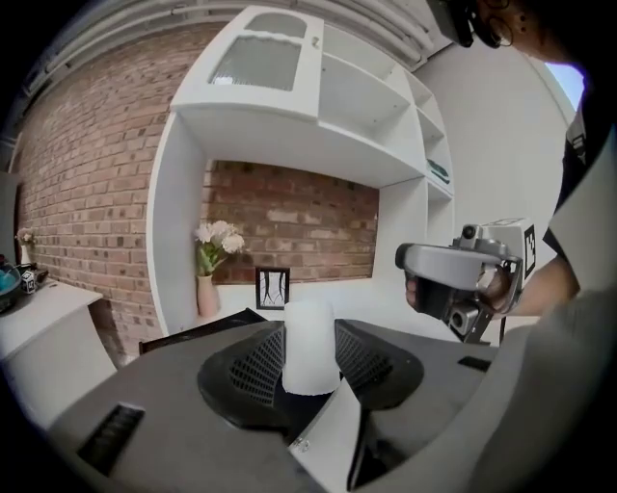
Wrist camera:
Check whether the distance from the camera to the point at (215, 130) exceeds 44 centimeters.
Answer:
no
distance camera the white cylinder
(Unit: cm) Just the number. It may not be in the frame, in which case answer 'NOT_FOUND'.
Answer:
6.9
